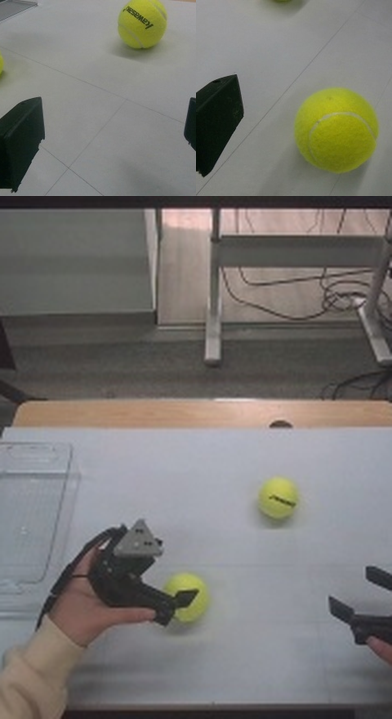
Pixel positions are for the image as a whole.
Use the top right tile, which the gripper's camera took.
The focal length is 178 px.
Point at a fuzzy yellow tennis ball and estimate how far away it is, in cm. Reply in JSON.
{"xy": [336, 129], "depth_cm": 11.4}
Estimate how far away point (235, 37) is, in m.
0.226
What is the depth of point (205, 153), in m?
0.067
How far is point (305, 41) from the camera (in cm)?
23.3
